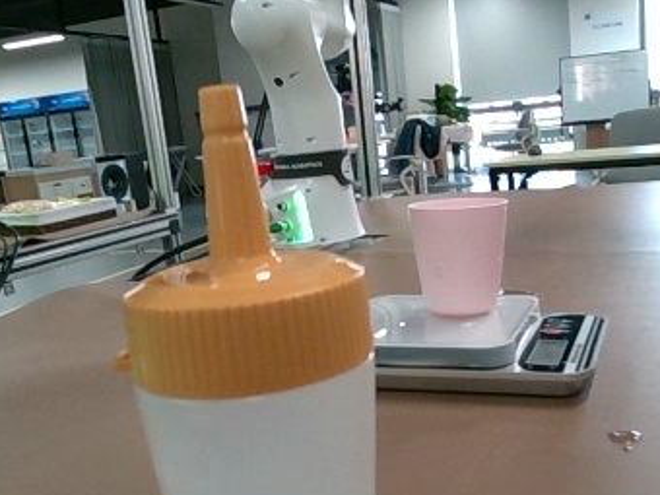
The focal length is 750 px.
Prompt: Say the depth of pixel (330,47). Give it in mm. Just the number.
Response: 1176

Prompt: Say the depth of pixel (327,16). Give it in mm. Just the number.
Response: 1143

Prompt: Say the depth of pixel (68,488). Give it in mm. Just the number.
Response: 431

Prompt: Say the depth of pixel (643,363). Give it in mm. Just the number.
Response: 529

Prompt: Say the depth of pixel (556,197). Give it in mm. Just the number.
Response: 1547

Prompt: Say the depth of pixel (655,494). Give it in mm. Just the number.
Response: 351

